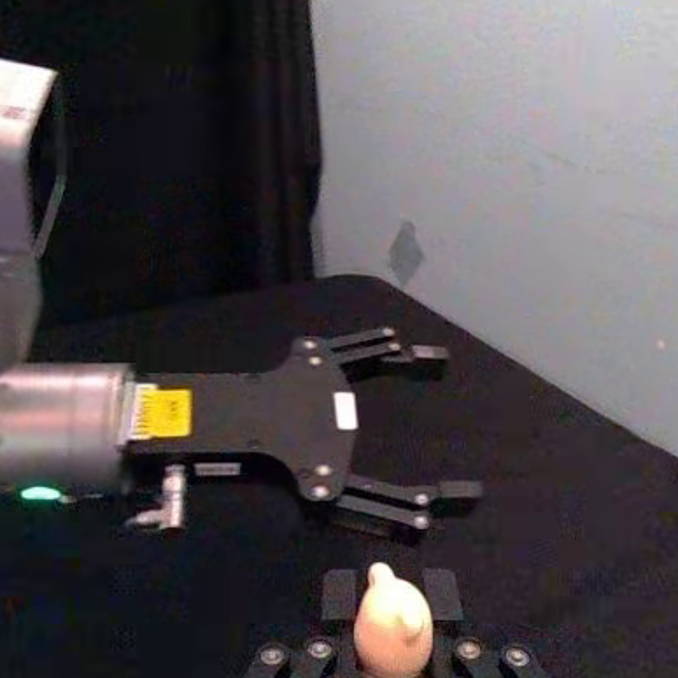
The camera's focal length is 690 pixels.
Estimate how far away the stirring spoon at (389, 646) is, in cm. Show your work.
Actual size ≈ 1.6 cm
Opposite edges: (354, 646), (431, 646)
Size in pixels = 431 - 354 = 77 px
Distance = focal length · actual size / size in pixels = 690 · 1.6 / 77 = 14.3 cm
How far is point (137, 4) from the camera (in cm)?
75.2
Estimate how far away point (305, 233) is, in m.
0.93
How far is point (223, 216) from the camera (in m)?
0.89
